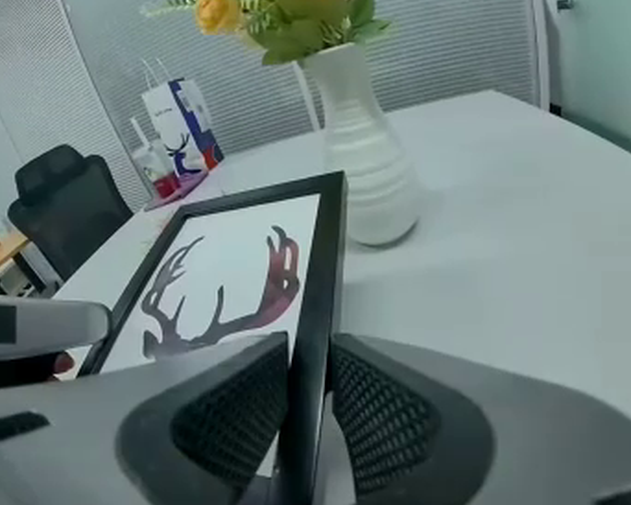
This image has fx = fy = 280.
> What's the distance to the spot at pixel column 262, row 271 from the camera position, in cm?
15.1 cm
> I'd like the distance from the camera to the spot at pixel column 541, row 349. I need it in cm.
16.5 cm
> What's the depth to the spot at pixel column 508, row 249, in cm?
23.8 cm
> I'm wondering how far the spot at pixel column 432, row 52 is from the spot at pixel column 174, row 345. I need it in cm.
130.2 cm
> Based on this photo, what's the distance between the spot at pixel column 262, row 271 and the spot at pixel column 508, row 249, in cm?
23.0 cm
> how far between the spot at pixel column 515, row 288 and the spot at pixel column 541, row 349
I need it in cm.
5.8 cm
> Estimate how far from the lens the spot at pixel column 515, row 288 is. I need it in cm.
20.8 cm
